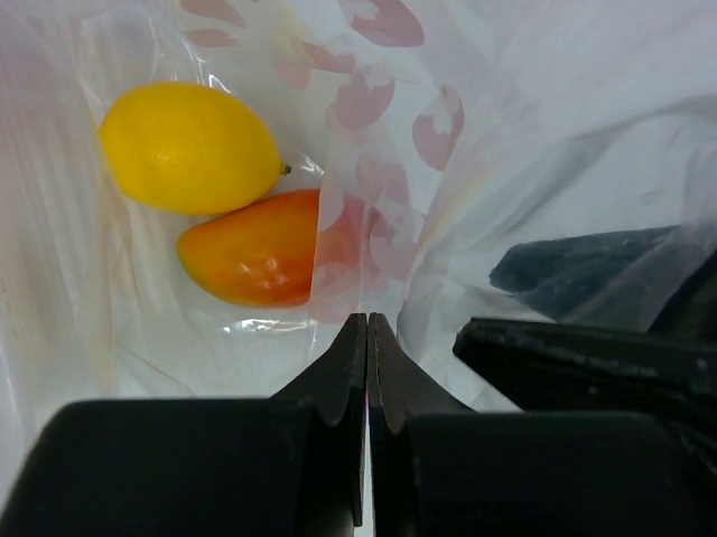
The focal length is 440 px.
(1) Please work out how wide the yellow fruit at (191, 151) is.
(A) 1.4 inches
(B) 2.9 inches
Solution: B
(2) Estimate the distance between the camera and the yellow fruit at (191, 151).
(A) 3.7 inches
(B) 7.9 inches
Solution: B
